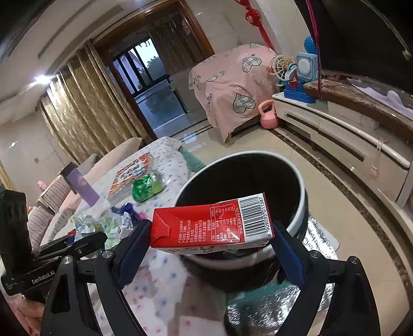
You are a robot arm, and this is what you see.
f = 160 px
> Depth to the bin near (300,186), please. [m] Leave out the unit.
0.170
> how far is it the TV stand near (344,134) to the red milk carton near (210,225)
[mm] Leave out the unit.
813
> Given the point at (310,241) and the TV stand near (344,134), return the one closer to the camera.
point at (310,241)
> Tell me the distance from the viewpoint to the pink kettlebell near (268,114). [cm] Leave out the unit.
127.9
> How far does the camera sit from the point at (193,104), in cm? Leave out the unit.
334.3
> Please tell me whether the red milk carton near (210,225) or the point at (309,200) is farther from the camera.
point at (309,200)
